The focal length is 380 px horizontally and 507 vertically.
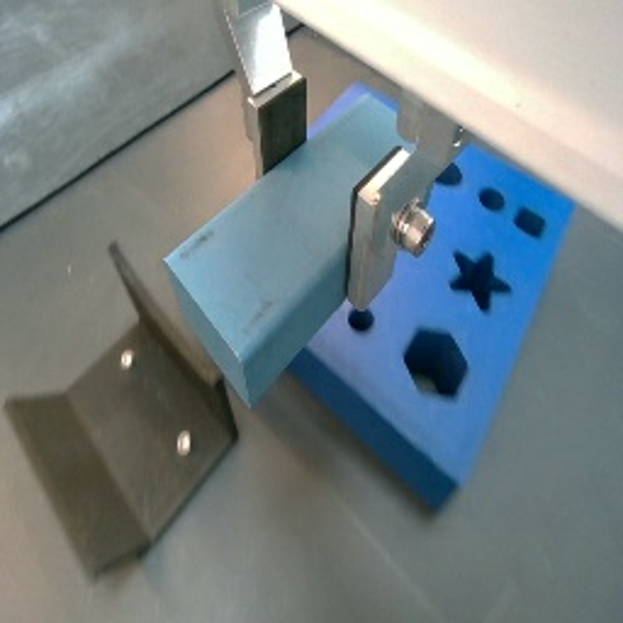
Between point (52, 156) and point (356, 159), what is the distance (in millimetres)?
392

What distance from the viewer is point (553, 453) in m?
0.277

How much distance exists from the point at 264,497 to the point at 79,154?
1.128ft

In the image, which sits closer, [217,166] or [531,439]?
[531,439]

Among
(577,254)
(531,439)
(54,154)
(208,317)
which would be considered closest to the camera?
(208,317)

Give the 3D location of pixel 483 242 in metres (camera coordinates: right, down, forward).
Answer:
(0.143, -0.042, 0.302)

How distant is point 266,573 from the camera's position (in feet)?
0.800

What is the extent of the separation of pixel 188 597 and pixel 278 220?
0.205 metres

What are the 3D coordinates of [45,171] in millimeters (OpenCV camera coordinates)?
(-270, -109, 392)

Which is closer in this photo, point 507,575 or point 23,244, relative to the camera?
point 507,575

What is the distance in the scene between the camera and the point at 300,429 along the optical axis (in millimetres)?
286

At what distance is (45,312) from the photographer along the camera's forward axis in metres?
0.334

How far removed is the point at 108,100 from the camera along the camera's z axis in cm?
42.2

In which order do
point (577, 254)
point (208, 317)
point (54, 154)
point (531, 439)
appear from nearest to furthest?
point (208, 317), point (531, 439), point (577, 254), point (54, 154)

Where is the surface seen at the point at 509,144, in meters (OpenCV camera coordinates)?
(0.035, -0.021, 0.064)

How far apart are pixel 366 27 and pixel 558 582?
282mm

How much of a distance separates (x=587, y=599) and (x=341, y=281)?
0.244 meters

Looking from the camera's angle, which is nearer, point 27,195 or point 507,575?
point 507,575

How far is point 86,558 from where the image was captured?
0.214 metres

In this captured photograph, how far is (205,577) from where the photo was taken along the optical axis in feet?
0.795

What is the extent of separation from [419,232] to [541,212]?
0.886ft

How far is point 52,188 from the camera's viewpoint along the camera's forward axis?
396mm

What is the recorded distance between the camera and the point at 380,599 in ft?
0.778
